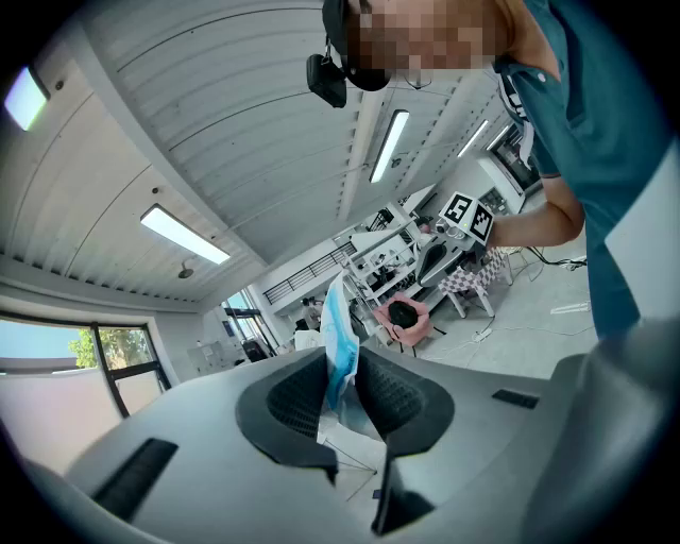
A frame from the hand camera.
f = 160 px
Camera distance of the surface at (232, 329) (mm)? Measured from the camera, the surface at (232, 329) is 3876 mm away.
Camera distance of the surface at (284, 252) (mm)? Measured from the camera, the surface at (284, 252) is 3362 mm away.
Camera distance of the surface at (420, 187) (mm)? Measured from the camera, the surface at (420, 187) is 4571 mm away.
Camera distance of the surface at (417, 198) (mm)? Measured from the camera, the surface at (417, 198) is 5676 mm away.
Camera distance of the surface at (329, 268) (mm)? Measured from the camera, the surface at (329, 268) is 7274 mm away.
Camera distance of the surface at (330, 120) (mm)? Measured from the camera, the surface at (330, 120) is 1400 mm away.
